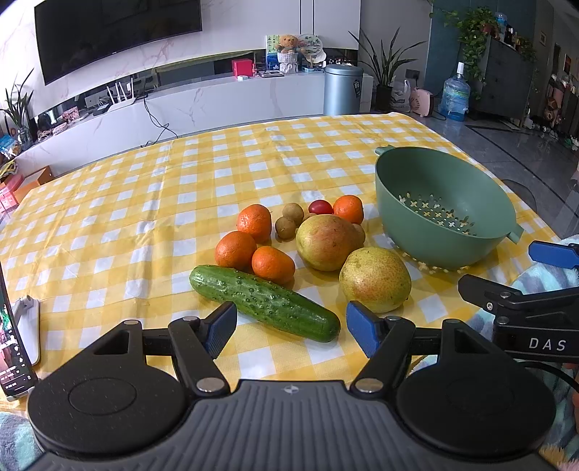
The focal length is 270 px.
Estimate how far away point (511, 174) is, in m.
1.333
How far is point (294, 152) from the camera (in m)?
0.495
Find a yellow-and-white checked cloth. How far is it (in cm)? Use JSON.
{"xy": [107, 242], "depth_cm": 32.9}
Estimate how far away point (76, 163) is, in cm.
140.3
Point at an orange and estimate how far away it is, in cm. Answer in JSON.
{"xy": [254, 221], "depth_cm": 29.8}
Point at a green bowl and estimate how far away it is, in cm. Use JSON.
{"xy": [441, 208], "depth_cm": 37.2}
